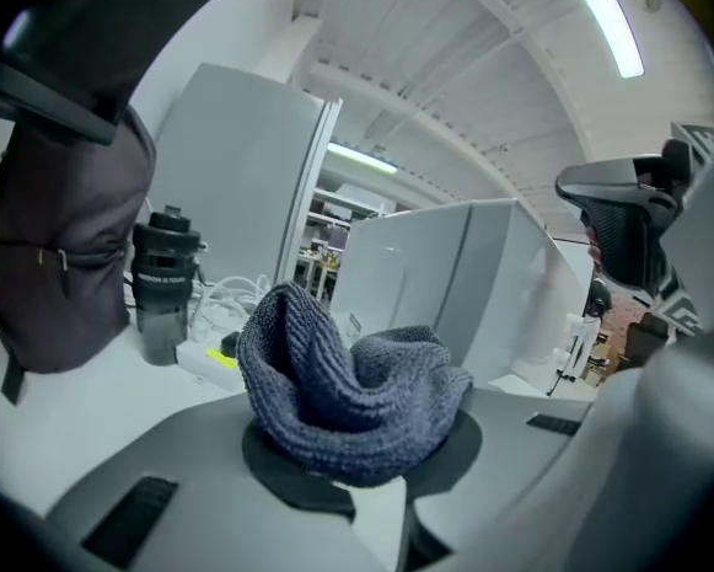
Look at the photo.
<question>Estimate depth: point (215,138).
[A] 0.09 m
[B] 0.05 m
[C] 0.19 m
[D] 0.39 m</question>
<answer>D</answer>
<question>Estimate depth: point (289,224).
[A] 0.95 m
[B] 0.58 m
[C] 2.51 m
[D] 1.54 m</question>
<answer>B</answer>
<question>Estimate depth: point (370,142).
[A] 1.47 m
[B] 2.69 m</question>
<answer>B</answer>
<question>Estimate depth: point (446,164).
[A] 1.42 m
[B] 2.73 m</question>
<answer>B</answer>
